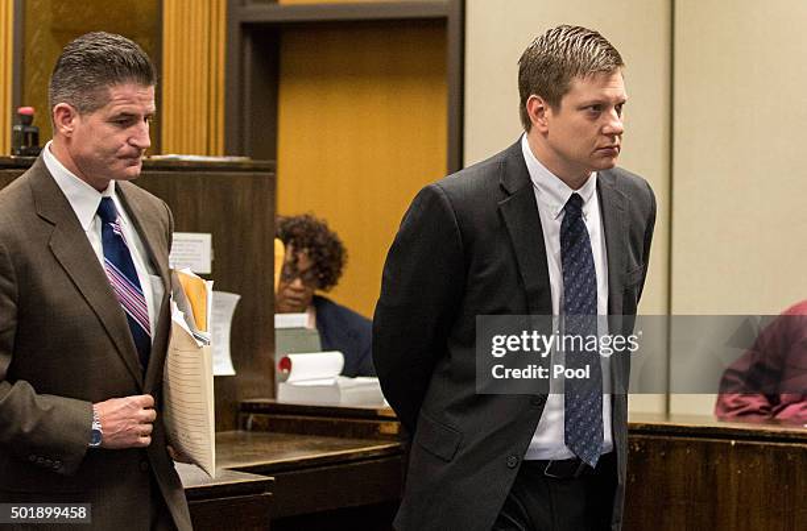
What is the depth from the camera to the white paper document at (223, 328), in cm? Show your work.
Edge pixels: (226, 292), (220, 376)
Actual size parallel to the image plane: about 23.2 cm
Apparent size = sqrt((226 - 220)^2 + (376 - 292)^2) = 84 px
Focal length: about 2500 px
Depth = focal length * actual size / apparent size = 2500 * 23.2 / 84 = 690.5 cm
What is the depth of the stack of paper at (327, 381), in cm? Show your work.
Edge pixels: (276, 389), (382, 391)
Actual size parallel to the image plane: about 30.1 cm
Apparent size = sqrt((382 - 276)^2 + (391 - 389)^2) = 106 px
Depth = focal length * actual size / apparent size = 2500 * 30.1 / 106 = 709.9 cm
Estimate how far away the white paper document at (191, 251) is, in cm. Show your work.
Edge pixels: (169, 255), (213, 255)
Actual size parallel to the image plane: about 11.7 cm
Apparent size = 213 - 169 = 44 px
Depth = focal length * actual size / apparent size = 2500 * 11.7 / 44 = 664.8 cm
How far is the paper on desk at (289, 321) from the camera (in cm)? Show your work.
Edge pixels: (274, 321), (309, 320)
Actual size parallel to the image plane: about 10.8 cm
Apparent size = sqrt((309 - 274)^2 + (321 - 320)^2) = 35 px
Depth = focal length * actual size / apparent size = 2500 * 10.8 / 35 = 771.4 cm
